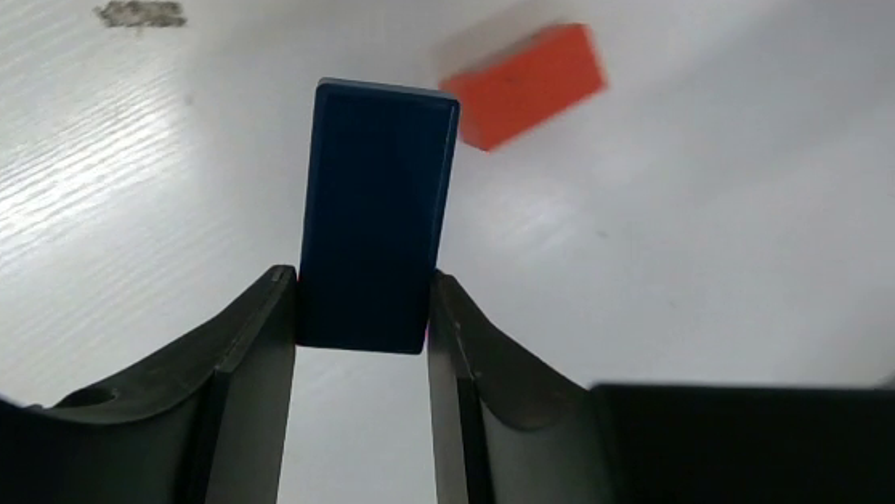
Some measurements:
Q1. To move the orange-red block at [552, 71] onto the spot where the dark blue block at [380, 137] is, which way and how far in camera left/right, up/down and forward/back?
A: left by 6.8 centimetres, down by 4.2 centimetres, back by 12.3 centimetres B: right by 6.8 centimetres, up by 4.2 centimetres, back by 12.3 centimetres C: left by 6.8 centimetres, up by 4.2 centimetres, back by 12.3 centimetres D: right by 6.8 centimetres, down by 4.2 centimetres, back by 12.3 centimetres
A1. A

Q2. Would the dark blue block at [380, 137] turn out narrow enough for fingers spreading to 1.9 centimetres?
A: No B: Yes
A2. A

